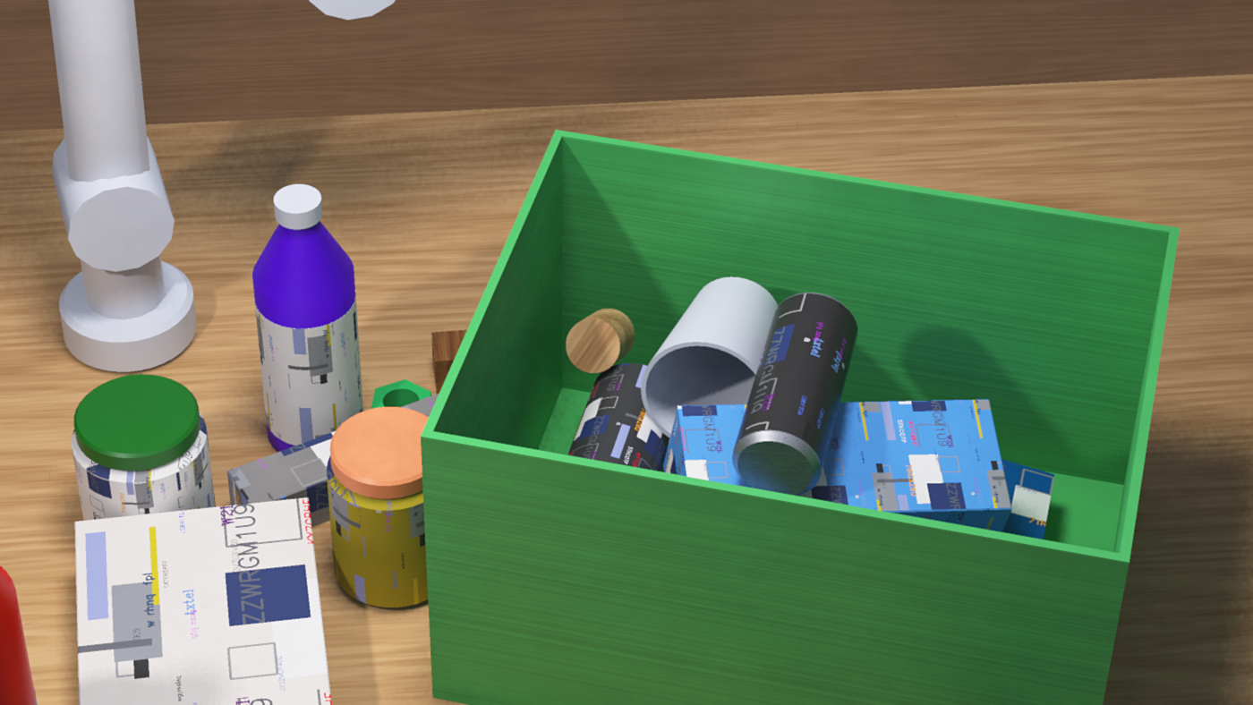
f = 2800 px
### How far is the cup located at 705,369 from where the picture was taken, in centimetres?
180 cm.

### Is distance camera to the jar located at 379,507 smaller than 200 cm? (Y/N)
Y

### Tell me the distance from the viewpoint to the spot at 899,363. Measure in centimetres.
I'd estimate 185 cm.

